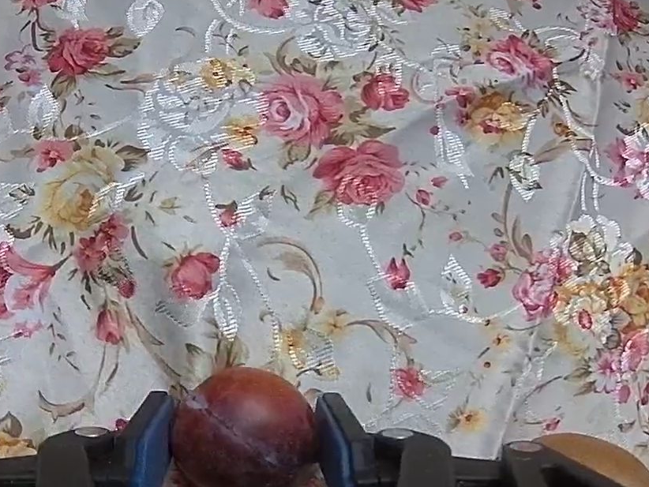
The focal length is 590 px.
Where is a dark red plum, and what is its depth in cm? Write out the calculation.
Pixel: (245, 437)
Opposite edges: (181, 402), (307, 465)
Span in pixels = √((307 - 181)² + (465 - 402)²) = 141 px
Actual span ≈ 3.4 cm
Depth = focal length · actual span / span in pixels = 590 · 3.4 / 141 = 14.2 cm
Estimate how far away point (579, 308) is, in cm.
18.0
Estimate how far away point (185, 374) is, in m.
0.163
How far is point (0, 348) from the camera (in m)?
0.165
